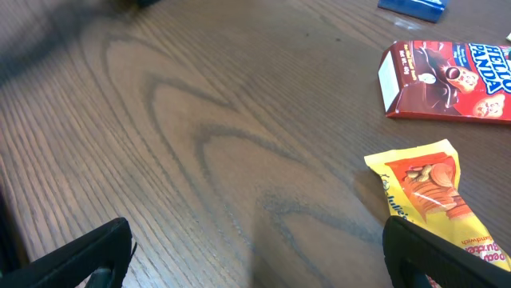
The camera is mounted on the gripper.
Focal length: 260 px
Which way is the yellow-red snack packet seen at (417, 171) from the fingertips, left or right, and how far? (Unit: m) 0.12 m to the right
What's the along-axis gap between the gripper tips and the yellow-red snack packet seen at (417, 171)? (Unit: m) 0.09 m
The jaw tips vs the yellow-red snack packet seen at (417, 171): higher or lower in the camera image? lower
